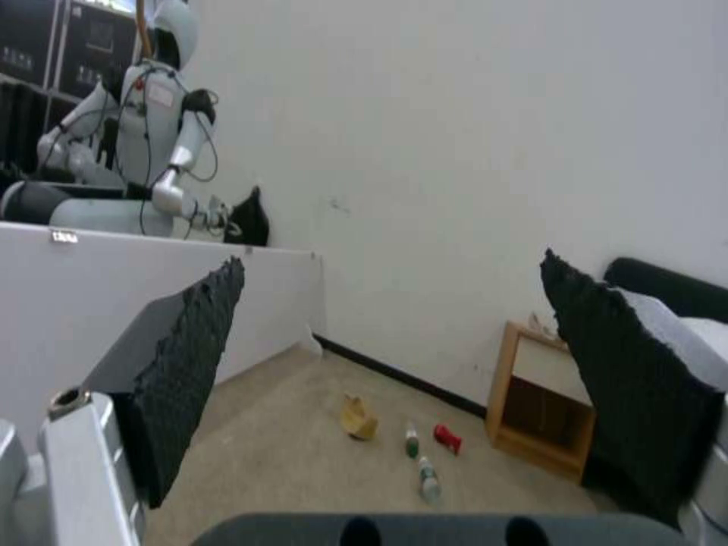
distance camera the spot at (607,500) ~155.5 cm
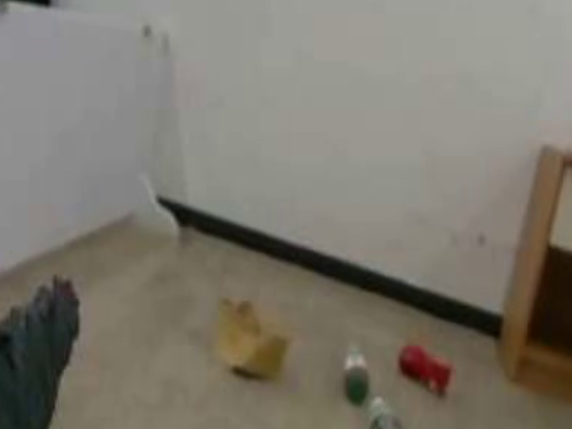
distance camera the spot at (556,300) ~184.6 cm
